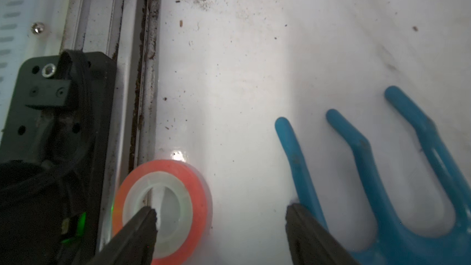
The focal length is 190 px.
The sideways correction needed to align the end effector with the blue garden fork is eight centimetres right.
